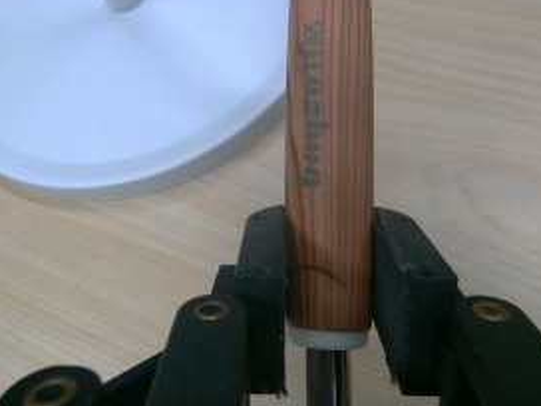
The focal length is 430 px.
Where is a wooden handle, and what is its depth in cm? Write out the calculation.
Pixel: (329, 44)
Edge pixels: (287, 154), (370, 154)
Apparent size = 370 - 287 = 83 px
Real size ≈ 1.6 cm
Distance from the camera = focal length * real size / apparent size = 430 * 1.6 / 83 = 8.3 cm
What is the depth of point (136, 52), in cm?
20.0
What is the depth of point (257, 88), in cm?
18.1
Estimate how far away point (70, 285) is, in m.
0.176
